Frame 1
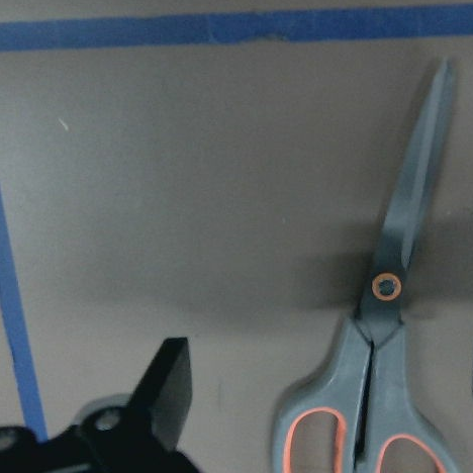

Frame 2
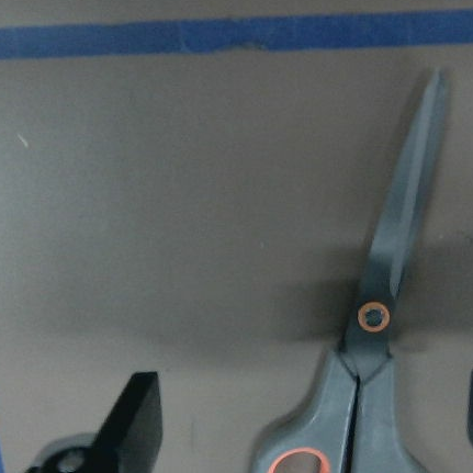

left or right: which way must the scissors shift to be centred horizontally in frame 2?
left
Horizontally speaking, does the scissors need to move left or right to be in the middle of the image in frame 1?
left
